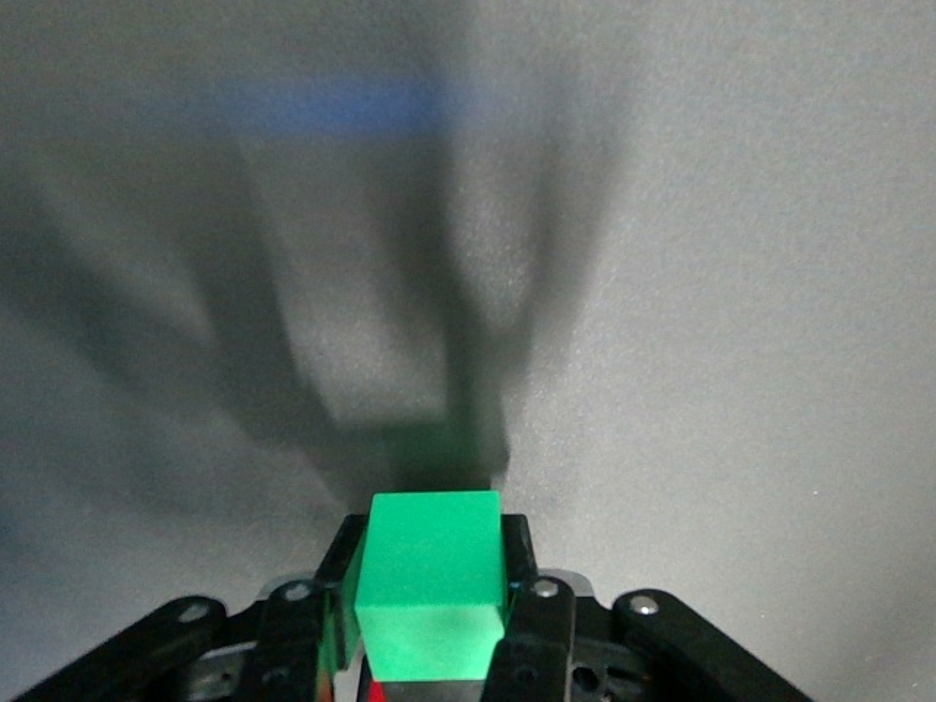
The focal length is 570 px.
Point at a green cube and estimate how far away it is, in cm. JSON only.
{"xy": [430, 585], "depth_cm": 12.8}
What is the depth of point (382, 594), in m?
0.126
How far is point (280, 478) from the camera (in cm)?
15.7
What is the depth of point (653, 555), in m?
0.187
